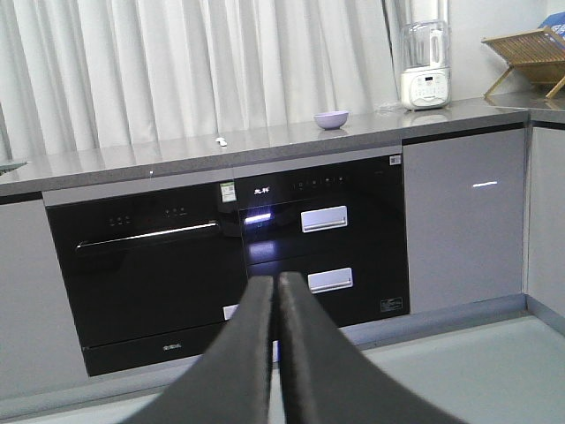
Q1. Work out which of the surface at (445,162) and the white blender at (423,66) is closer to the camera. Tell me briefly.
A1. Looks like the surface at (445,162).

Q2. does the surface at (353,82) sit closer to the lens than the small pale spoon at (220,141) does
(Y/N)
A2. N

Q3. What's the camera depth reading for the lilac bowl at (331,118)? Tell me briefly.
A3. Depth: 1.60 m.

Q4. What's the depth of the wooden rack at (530,56) in this frame? Answer in a sentence.
A4. It's 1.91 m away.

Q5. Could you tell me how far apart the lilac bowl at (331,118) and the wooden rack at (530,56) really are? Answer in a sentence.
A5. It's about 1.00 m.

Q6. How far does the surface at (365,298) lie from the point of view of this shot? Answer in a sentence.
A6. That's 1.63 m.

Q7. What's the spatial distance between the small pale spoon at (220,141) and the white blender at (423,66)? Tell me briefly.
A7. Around 0.94 m, point to point.

Q8. depth from camera for the surface at (149,149)
Answer in a sentence.
A8. The depth is 1.70 m.

